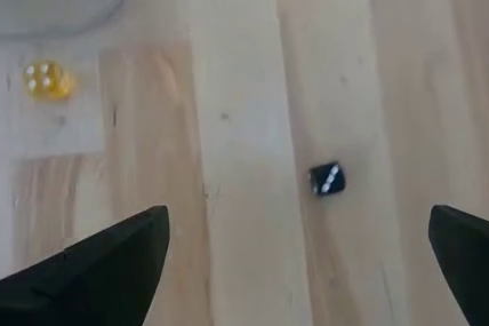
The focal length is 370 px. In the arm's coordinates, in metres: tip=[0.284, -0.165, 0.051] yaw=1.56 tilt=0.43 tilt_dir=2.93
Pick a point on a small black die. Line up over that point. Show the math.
Small black die: pixel (327, 179)
Spot straight below the gripper: (278, 205)
Gap right in the picture ≈ 0.021 m
Gap up in the picture ≈ 0.012 m
Picture right, in the arm's axes = (cos(yaw), sin(yaw)) = (cos(1.56), sin(1.56)) = (0.011, 1.000)
Picture up, in the arm's axes = (-sin(yaw), cos(yaw)) = (-1.000, 0.011)
Move = gap right × picture right + gap up × picture up = 0.021 × (0.011, 1.000) + 0.012 × (-1.000, 0.011) = (-0.012, 0.021) m
Goal = tip + move = (0.284, -0.165) + (-0.012, 0.021) = (0.272, -0.144) m
Length of the move = √((-0.012)² + 0.021²) = 0.024 m
Lined up to begin with (within 0.02 m)? 0.024 ≥ 0.02, so no
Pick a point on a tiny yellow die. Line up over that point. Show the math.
Tiny yellow die: pixel (48, 80)
Spot straight below the gripper: (278, 205)
Gap right in the picture ≈ -0.104 m
Gap up in the picture ≈ 0.057 m
Picture right, in the arm's axes = (cos(yaw), sin(yaw)) = (cos(1.56), sin(1.56)) = (0.011, 1.000)
Picture up, in the arm's axes = (-sin(yaw), cos(yaw)) = (-1.000, 0.011)
Move = gap right × picture right + gap up × picture up = -0.104 × (0.011, 1.000) + 0.057 × (-1.000, 0.011) = (-0.058, -0.103) m
Goal = tip + move = (0.284, -0.165) + (-0.058, -0.103) = (0.226, -0.268) m
Length of the move = √((-0.058)² + (-0.103)²) = 0.118 m
Lined up to begin with (within 0.02 m)? 0.118 ≥ 0.02, so no
